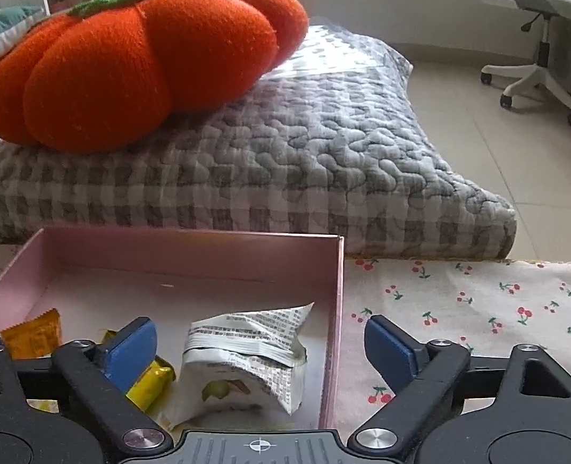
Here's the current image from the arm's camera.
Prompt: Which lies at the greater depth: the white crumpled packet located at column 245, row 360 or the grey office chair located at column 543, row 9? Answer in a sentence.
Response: Measured from the camera, the farther of the white crumpled packet located at column 245, row 360 and the grey office chair located at column 543, row 9 is the grey office chair.

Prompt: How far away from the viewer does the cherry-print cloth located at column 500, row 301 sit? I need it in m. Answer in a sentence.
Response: Relative to the camera, the cherry-print cloth located at column 500, row 301 sits at a depth of 0.261 m.

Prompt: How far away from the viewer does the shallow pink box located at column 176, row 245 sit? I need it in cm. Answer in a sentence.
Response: Looking through the camera, the shallow pink box located at column 176, row 245 is about 28.8 cm away.

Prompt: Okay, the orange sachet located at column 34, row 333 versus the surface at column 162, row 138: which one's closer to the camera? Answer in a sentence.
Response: Between the orange sachet located at column 34, row 333 and the surface at column 162, row 138, the one that comes first in depth is the orange sachet located at column 34, row 333.

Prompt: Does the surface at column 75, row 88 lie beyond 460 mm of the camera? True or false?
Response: false

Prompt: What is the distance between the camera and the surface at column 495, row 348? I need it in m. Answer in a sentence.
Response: Measured from the camera, the surface at column 495, row 348 is 0.231 m away.

